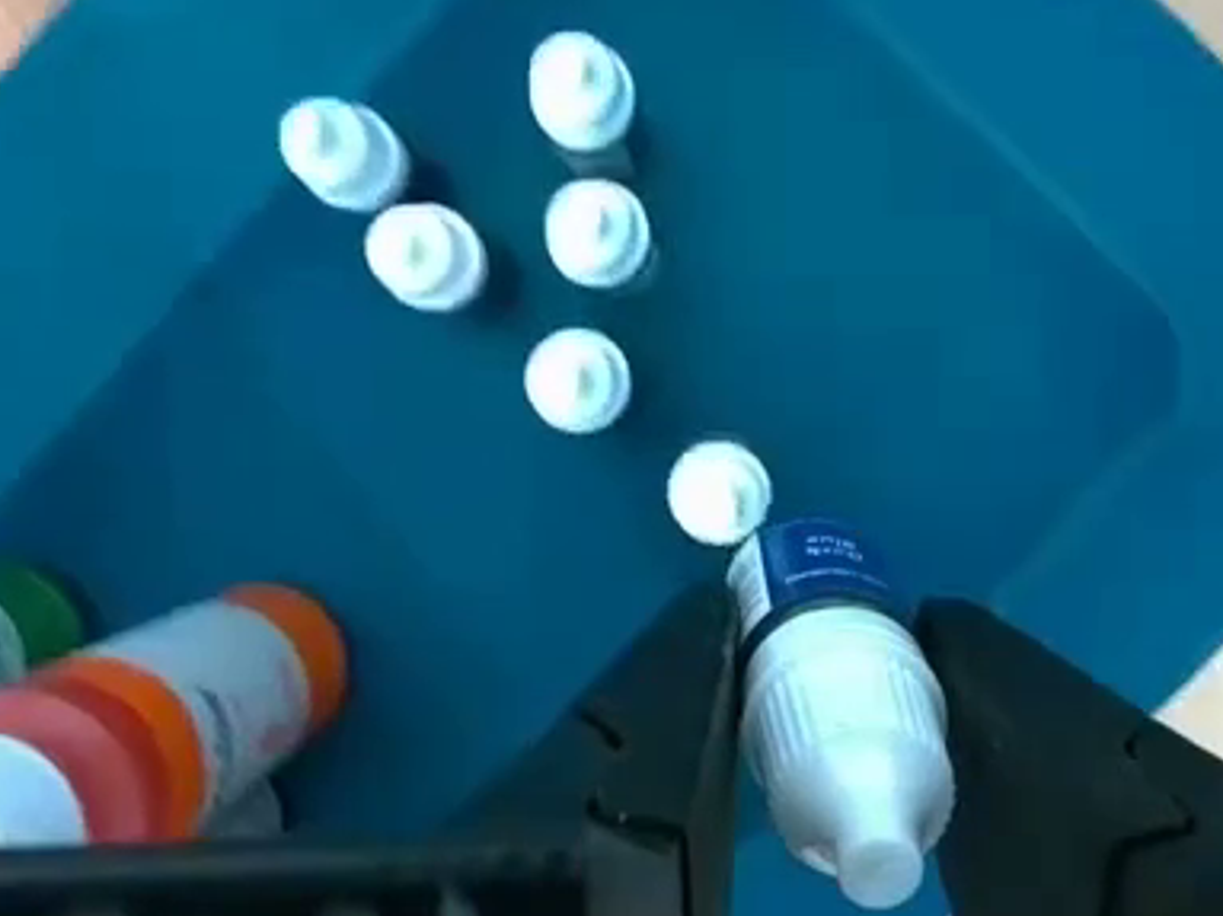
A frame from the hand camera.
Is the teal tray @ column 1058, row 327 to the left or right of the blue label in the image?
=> Right
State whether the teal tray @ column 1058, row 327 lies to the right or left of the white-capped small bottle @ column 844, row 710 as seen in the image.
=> Right
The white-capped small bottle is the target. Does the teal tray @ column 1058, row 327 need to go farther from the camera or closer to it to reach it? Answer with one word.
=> Closer
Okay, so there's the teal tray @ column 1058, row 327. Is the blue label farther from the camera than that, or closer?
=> Closer
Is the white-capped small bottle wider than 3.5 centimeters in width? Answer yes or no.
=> No
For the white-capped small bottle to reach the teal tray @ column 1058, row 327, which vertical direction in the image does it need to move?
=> Up
